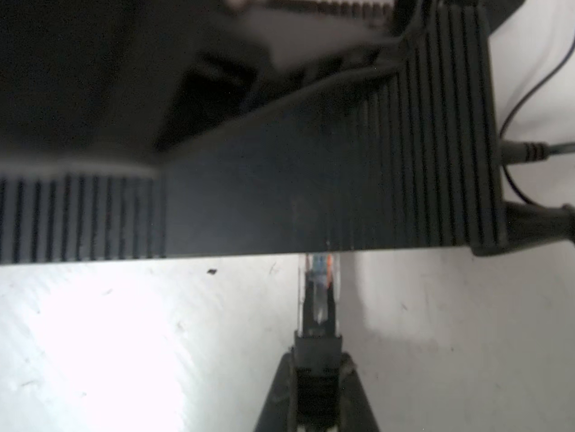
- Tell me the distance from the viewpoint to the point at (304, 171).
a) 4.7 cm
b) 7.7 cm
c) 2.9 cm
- b) 7.7 cm
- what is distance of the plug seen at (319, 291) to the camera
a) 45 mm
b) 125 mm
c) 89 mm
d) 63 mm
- c) 89 mm
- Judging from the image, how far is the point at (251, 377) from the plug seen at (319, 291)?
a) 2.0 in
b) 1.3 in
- b) 1.3 in
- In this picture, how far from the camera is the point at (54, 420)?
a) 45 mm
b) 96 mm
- b) 96 mm
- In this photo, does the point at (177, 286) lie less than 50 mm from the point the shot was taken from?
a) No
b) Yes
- a) No
